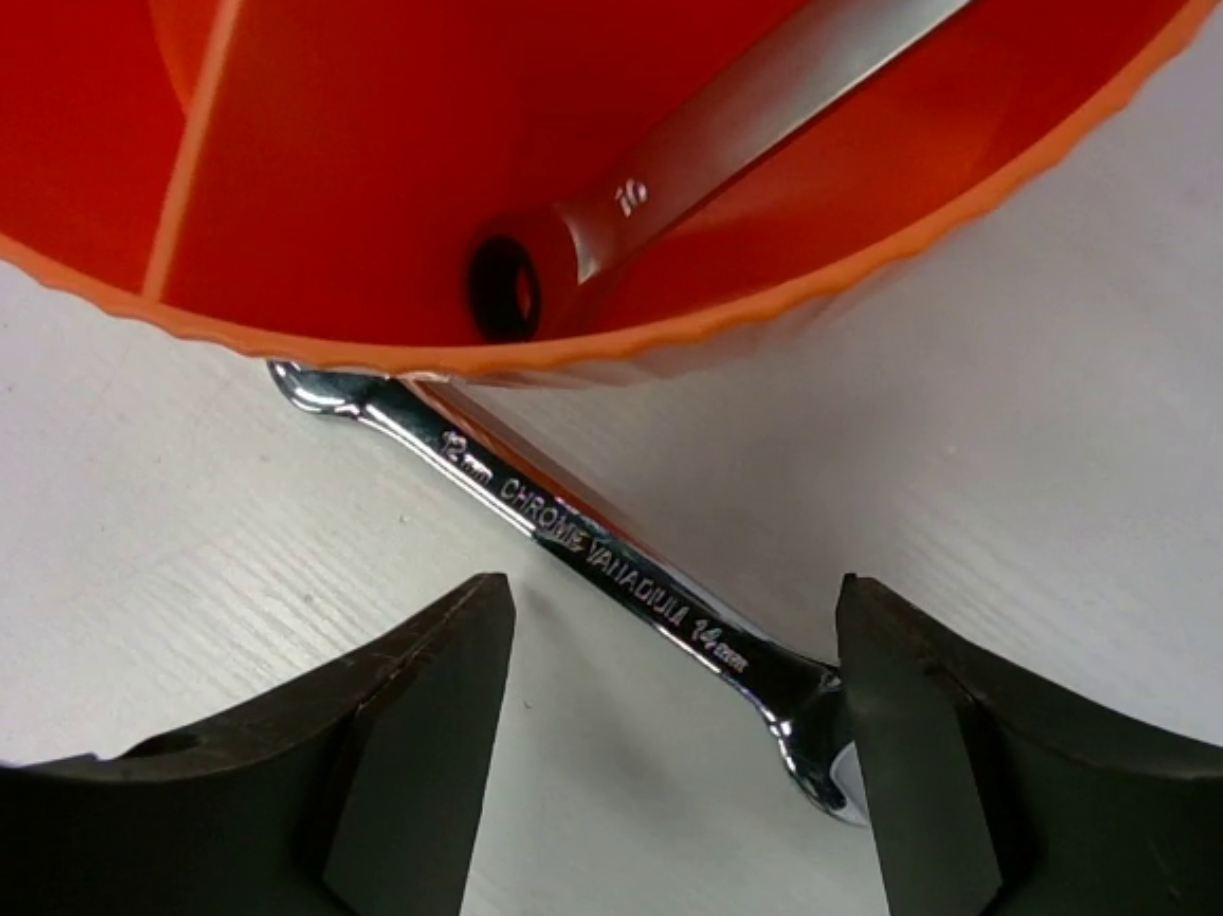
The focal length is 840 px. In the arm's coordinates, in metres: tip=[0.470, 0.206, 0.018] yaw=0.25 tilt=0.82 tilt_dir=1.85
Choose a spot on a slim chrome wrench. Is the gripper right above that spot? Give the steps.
Slim chrome wrench: pixel (601, 555)
Going straight down, the gripper lands at: (671, 590)
Offset right in the picture ~ -0.012 m
Offset up in the picture ~ 0.006 m
Picture right, in the arm's axes = (cos(yaw), sin(yaw)) = (cos(0.25), sin(0.25)) = (0.969, 0.247)
Picture up, in the arm's axes = (-sin(yaw), cos(yaw)) = (-0.247, 0.969)
Move = offset right * picture right + offset up * picture up = -0.012 * (0.969, 0.247) + 0.006 * (-0.247, 0.969) = (-0.013, 0.003) m
Target = tip + move = (0.470, 0.206) + (-0.013, 0.003) = (0.457, 0.209) m
Length of the move = sqrt((-0.013)**2 + 0.003**2) = 0.013 m
Lined up (within 0.02 m)? 0.013 < 0.02, so yes
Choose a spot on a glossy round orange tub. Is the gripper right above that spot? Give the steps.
Glossy round orange tub: pixel (358, 161)
Going straight down, the gripper lands at: (671, 590)
Offset right in the picture ~ -0.028 m
Offset up in the picture ~ 0.056 m
Picture right, in the arm's axes = (cos(yaw), sin(yaw)) = (cos(0.25), sin(0.25)) = (0.969, 0.247)
Picture up, in the arm's axes = (-sin(yaw), cos(yaw)) = (-0.247, 0.969)
Move = offset right * picture right + offset up * picture up = -0.028 * (0.969, 0.247) + 0.056 * (-0.247, 0.969) = (-0.041, 0.047) m
Target = tip + move = (0.470, 0.206) + (-0.041, 0.047) = (0.429, 0.253) m
Length of the move = sqrt((-0.041)**2 + 0.047**2) = 0.062 m
Lined up (within 0.02 m)? 0.062 >= 0.02, so no
